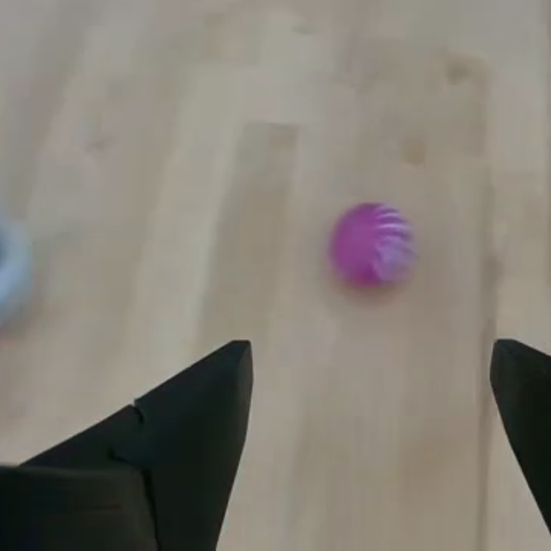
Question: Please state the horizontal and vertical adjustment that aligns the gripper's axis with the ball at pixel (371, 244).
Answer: Move the gripper 1.5 cm right and 3.0 cm down.

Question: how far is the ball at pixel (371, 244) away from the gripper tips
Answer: 20.7 cm in a straight line.

